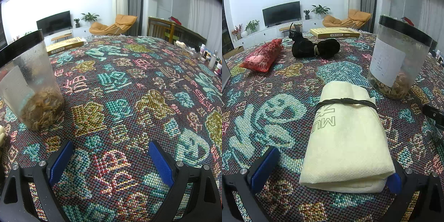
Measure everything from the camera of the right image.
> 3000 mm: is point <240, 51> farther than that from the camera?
no
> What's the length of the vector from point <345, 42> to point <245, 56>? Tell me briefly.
~359 mm
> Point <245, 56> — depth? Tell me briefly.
Depth: 271 mm.
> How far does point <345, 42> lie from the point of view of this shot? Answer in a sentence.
I'd estimate 309 mm.
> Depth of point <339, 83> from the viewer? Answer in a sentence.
The camera is 123 mm from point <339, 83>.
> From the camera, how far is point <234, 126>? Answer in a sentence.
The depth is 109 mm.
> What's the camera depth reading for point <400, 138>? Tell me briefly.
115 mm.
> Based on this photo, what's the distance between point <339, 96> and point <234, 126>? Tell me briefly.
Straight line: 148 mm.
